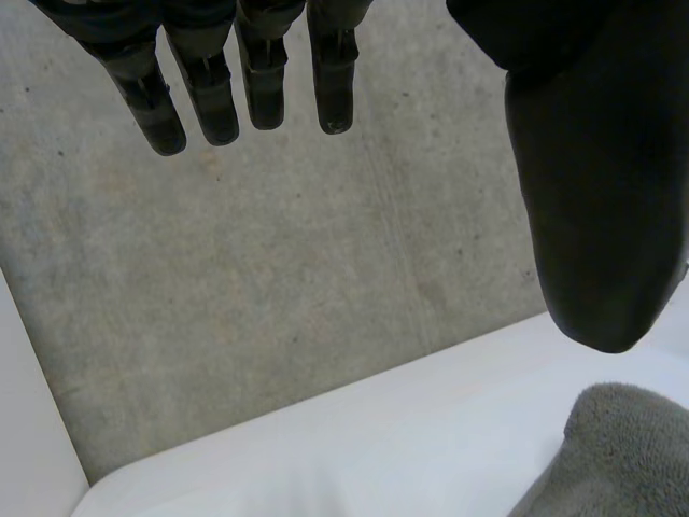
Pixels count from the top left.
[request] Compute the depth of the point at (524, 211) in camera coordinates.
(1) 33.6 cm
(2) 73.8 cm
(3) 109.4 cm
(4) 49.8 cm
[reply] 2
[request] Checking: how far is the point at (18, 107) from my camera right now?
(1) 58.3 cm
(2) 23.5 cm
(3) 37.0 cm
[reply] 1
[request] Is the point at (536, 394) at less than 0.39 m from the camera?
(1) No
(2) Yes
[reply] 1
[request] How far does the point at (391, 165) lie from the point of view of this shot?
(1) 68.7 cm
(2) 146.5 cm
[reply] 1
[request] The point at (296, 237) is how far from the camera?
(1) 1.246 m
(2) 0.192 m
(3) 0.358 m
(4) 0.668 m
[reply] 4
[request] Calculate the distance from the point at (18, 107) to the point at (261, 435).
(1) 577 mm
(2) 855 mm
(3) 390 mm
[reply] 1
